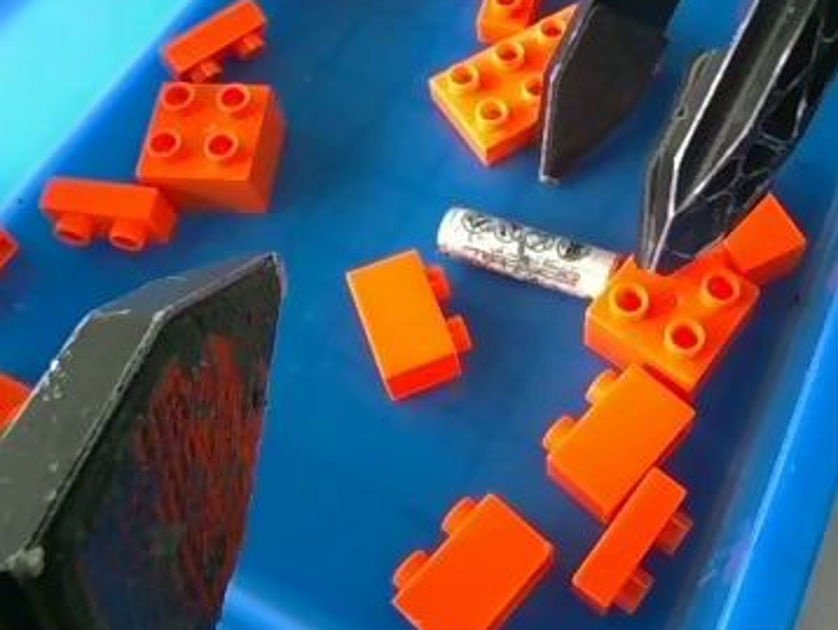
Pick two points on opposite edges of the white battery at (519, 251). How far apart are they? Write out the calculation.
Real size ≈ 4.4 cm
Opposite edges: (439, 227), (607, 278)
Size in pixels = √((607 - 439)² + (278 - 227)²) = 176 px
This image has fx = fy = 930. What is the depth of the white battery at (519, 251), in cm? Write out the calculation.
Distance = focal length × real size / size in pixels = 930 × 4.4 / 176 = 23.3 cm
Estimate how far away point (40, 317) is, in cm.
23.2
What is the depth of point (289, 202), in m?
0.243
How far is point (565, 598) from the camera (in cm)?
19.1
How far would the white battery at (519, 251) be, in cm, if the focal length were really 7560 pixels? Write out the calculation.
Distance = focal length × real size / size in pixels = 7560 × 4.4 / 176 = 189.0 cm
